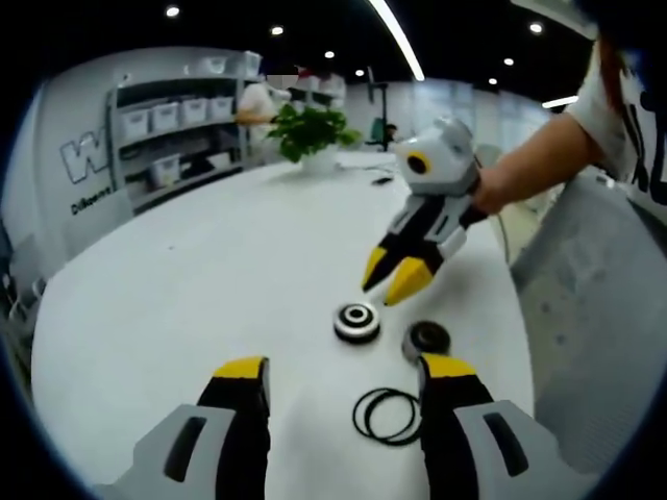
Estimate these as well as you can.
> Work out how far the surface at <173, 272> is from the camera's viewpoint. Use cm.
I'd say 28.6 cm.
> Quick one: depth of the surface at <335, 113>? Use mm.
About 728 mm.
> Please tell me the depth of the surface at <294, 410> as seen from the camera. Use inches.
That's 5.1 in.
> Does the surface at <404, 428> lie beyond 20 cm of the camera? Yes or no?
No.
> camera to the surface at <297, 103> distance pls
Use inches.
Looks like 109.7 in.
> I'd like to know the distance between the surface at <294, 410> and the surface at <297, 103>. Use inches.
About 145.1 in, straight-line.
